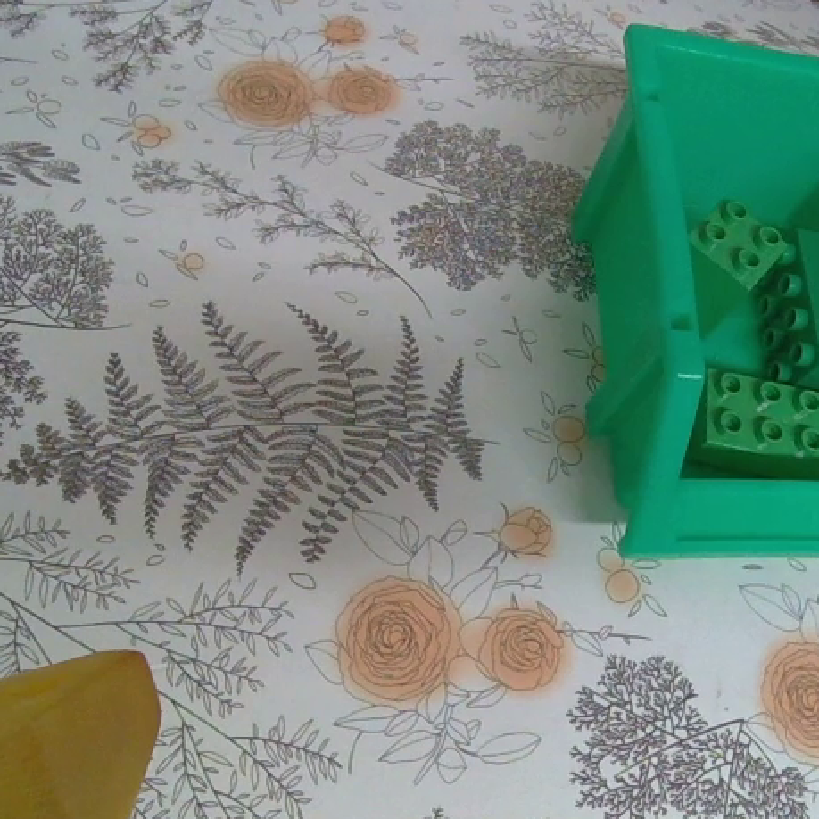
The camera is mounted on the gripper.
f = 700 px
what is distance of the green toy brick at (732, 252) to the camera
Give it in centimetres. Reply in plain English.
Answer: Estimated at 26.5 cm.
